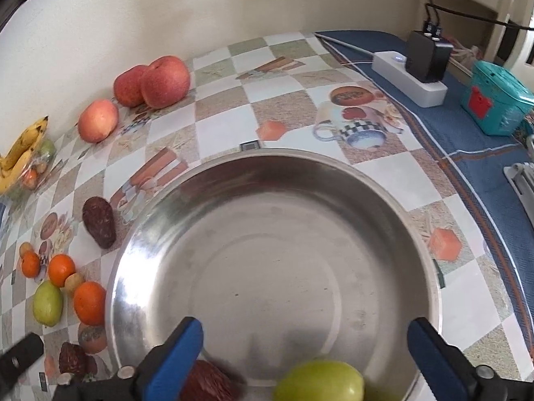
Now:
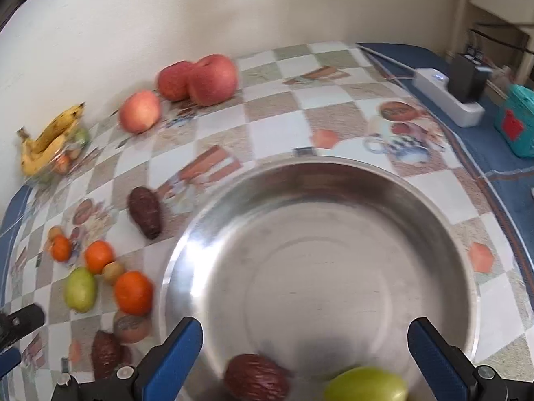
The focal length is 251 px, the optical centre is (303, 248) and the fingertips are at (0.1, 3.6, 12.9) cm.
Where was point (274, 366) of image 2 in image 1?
[219, 371]
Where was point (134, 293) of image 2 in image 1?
[89, 304]
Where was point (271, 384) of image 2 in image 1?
[219, 390]
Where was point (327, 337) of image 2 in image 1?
[273, 339]
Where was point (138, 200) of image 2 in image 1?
[91, 211]
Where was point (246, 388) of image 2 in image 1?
[196, 396]
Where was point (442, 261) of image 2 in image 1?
[396, 251]
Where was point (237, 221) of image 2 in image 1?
[181, 224]
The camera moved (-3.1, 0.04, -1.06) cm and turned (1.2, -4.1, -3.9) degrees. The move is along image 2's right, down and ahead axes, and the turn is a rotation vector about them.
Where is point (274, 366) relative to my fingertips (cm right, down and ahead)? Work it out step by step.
In image 1: (219, 371)
Lens distortion: too large to triangulate
Depth by eye ≈ 15.7 cm
Right of the camera ≈ -2.0 cm
Down from the camera ≈ 8.0 cm
From the fingertips = (right, down, depth) - fingertips = (-2.0, 8.0, 15.7) - (0.1, 3.6, 12.9) = (-2.1, 4.4, 2.8) cm
Between the fingers? no
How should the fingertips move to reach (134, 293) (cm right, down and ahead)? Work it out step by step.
In image 1: (89, 304)
Lens distortion: too large to triangulate
Depth by eye ≈ 17.3 cm
Right of the camera ≈ -14.2 cm
Down from the camera ≈ 3.8 cm
From the fingertips = (right, down, depth) - fingertips = (-14.2, 3.8, 17.3) - (0.1, 3.6, 12.9) = (-14.3, 0.2, 4.4) cm
Between the fingers? no
